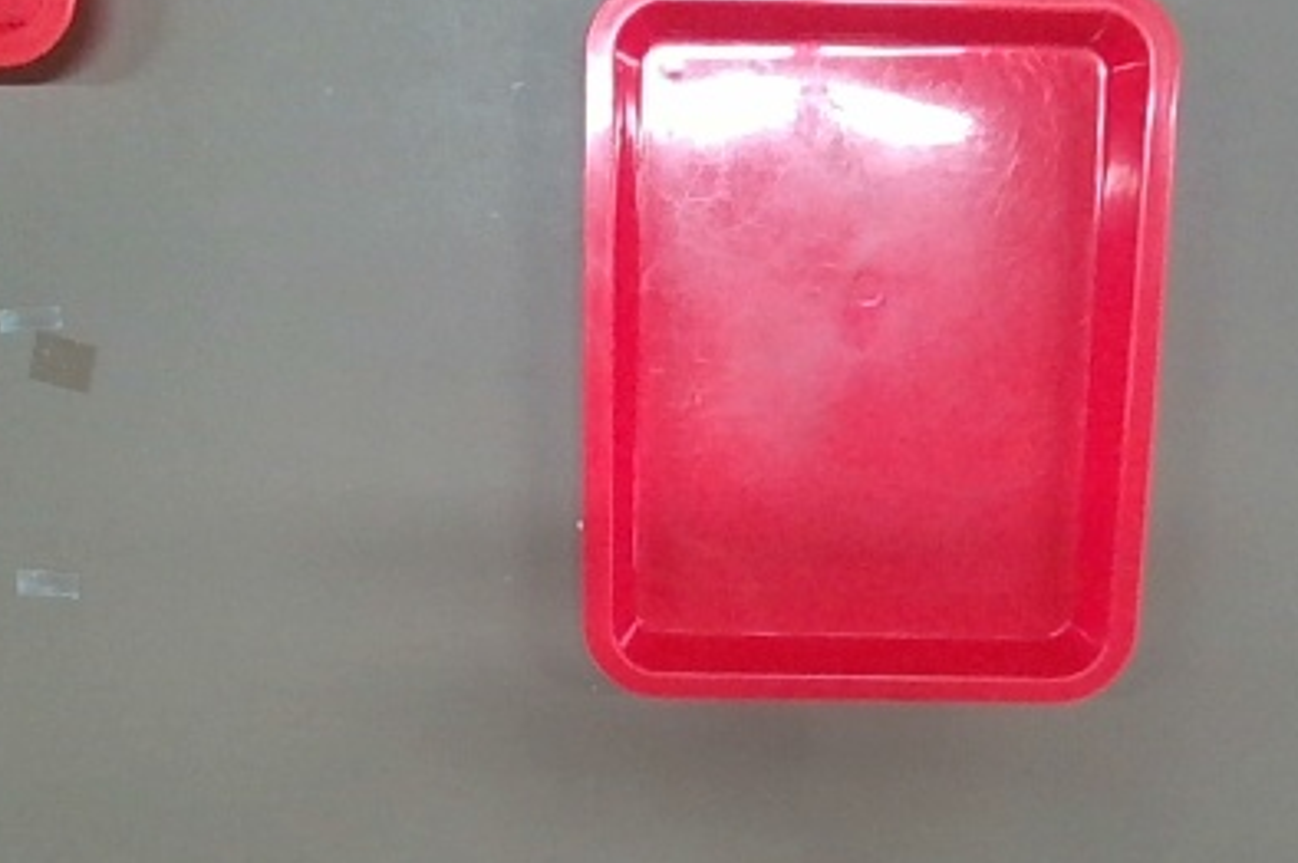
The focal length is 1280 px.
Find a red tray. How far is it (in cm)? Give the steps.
Pixel: (881, 192)
Opposite edges: (588, 334), (1158, 340)
Span in the image = √((1158 − 588)² + (340 − 334)²) = 570 px
Real span ≈ 26.0 cm
Distance from the camera = focal length × real span ÷ span in the image = 1280 × 26.0 ÷ 570 = 58.4 cm
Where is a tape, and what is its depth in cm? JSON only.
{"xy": [34, 581], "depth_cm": 63.5}
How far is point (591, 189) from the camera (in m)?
0.57
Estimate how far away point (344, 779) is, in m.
0.65
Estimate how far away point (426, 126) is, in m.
0.60
